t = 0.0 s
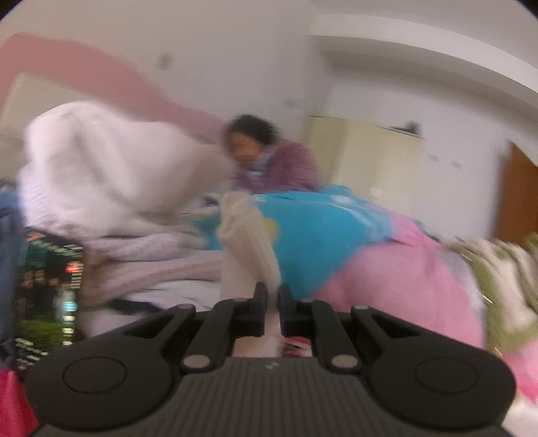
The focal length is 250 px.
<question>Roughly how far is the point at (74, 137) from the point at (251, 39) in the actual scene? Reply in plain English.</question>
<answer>Looks like 64.6 inches.</answer>
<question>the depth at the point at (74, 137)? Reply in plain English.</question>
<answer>It's roughly 9.6 inches from the lens.</answer>
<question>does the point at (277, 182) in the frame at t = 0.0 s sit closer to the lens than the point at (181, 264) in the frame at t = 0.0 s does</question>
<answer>nope</answer>
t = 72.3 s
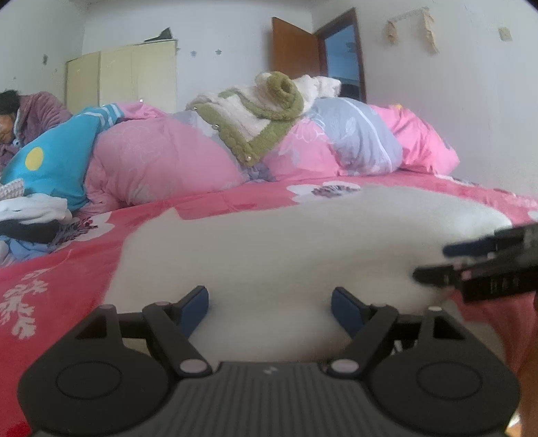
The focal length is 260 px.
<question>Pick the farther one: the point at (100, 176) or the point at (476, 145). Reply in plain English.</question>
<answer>The point at (476, 145) lies farther out.</answer>
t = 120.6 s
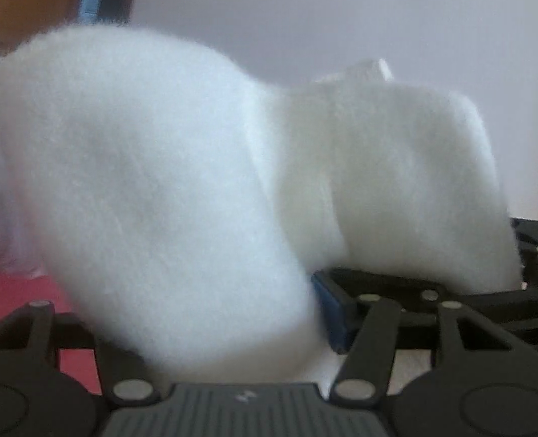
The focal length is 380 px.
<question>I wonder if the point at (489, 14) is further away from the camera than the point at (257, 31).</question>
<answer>nope</answer>
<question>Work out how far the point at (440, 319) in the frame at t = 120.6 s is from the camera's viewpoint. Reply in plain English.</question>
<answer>Its depth is about 3.5 inches.</answer>
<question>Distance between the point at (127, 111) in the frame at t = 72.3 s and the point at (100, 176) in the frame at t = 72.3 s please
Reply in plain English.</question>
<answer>Close to 7.3 inches.</answer>
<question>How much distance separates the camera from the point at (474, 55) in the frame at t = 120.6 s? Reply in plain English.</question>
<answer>40.9 inches or so.</answer>
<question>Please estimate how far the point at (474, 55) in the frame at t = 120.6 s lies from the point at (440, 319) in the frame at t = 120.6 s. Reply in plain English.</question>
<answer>Estimated: 50.5 inches.</answer>
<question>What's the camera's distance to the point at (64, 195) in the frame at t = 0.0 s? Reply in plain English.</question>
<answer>Estimated at 9.3 inches.</answer>
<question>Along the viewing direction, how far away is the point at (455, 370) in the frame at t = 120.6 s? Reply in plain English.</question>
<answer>Roughly 2.6 inches.</answer>
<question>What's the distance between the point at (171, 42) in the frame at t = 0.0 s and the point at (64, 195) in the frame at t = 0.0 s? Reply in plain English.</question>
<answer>The distance is about 44.3 inches.</answer>
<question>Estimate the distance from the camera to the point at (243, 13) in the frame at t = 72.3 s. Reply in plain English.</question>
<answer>Close to 88.6 inches.</answer>
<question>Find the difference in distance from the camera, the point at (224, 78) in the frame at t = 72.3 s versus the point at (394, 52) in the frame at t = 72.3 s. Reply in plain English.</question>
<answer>The point at (224, 78) in the frame at t = 72.3 s is farther by 33.6 inches.</answer>
